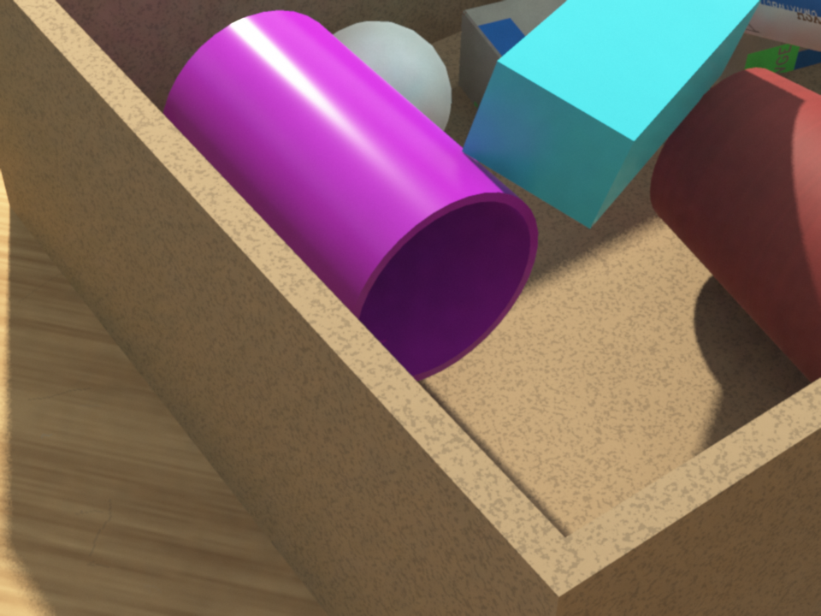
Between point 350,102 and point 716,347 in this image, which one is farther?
point 716,347

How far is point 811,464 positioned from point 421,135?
14.7cm

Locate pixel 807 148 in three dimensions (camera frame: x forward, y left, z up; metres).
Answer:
(0.431, -0.121, 0.049)

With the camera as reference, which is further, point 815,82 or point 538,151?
point 815,82

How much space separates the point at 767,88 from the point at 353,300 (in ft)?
0.54

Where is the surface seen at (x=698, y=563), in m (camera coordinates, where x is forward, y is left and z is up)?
(0.309, -0.063, -0.056)

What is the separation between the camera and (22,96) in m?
0.45

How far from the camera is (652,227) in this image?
20.48 inches

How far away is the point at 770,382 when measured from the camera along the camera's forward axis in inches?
18.45

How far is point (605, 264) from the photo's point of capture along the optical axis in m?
0.51

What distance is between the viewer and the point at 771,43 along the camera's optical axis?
570mm

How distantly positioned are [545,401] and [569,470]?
28mm

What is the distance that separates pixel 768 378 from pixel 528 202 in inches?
4.48

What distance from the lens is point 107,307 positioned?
18.48 inches

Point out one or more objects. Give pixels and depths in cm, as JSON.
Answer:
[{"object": "block", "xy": [600, 94], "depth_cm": 38.5}]

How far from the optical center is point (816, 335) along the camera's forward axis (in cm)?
41.9

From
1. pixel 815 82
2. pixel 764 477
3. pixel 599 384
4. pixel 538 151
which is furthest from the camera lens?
pixel 815 82

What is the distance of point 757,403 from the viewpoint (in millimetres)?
462
